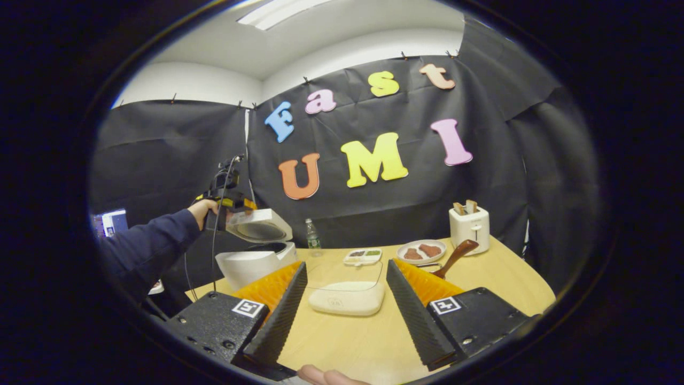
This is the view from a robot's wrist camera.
**Question:** Could you work out the distance between the surface at (429, 112) and the surface at (287, 176)? (in metres) No need to be exact.
**Answer:** Roughly 1.01 metres in a straight line.

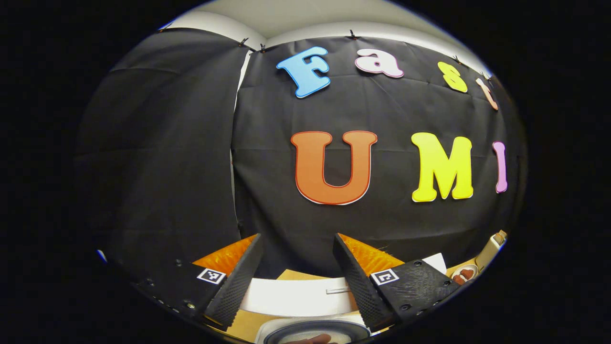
**Question:** Could you work out the distance between the surface at (408, 192) and the surface at (420, 183)? (in metres) No need to be exact.
**Answer:** Roughly 0.06 metres in a straight line.

